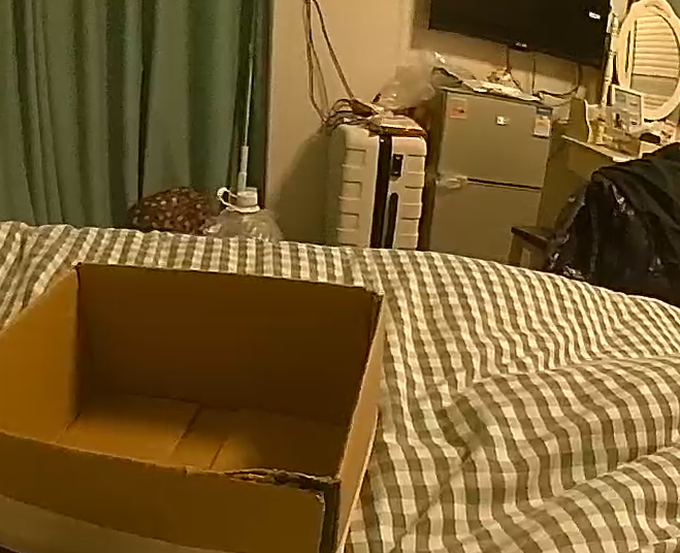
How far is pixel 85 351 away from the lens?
17.39 inches

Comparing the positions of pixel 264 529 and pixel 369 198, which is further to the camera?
pixel 369 198

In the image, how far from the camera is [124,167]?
236.8 cm

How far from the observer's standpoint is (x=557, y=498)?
0.366 metres

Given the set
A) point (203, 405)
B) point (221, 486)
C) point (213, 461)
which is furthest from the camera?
point (203, 405)

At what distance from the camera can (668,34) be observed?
2288 millimetres

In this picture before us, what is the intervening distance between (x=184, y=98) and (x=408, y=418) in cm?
216.9

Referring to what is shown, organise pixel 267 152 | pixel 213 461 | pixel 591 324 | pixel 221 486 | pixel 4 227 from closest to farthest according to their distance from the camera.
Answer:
pixel 221 486
pixel 213 461
pixel 4 227
pixel 591 324
pixel 267 152

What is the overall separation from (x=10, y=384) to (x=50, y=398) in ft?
0.173

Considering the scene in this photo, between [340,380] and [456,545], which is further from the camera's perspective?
[340,380]

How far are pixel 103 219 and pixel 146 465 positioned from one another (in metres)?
2.335

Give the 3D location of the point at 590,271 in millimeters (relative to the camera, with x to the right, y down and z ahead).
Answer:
(629, -39, 1525)

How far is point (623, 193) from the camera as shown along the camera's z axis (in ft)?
4.738

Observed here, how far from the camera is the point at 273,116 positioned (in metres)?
2.338

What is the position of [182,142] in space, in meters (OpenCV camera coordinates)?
(-0.598, -0.546, 2.439)

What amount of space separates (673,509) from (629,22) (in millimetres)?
2489

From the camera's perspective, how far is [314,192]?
244.1 centimetres

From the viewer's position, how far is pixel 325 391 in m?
0.441

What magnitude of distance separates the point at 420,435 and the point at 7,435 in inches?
11.13

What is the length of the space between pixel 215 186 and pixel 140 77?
20.62 inches

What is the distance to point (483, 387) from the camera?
1.563 feet

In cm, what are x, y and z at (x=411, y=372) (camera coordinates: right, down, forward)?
(5.8, 7.6, 51.0)

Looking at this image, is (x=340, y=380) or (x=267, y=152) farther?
(x=267, y=152)
